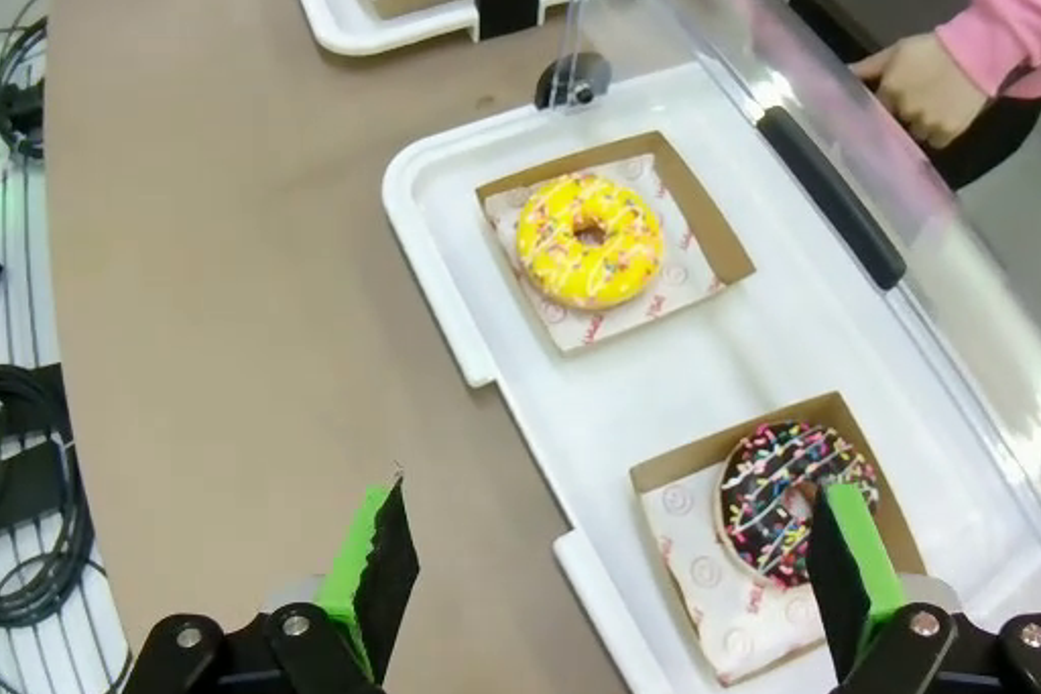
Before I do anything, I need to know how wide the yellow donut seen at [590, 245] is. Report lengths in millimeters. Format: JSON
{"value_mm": 91}
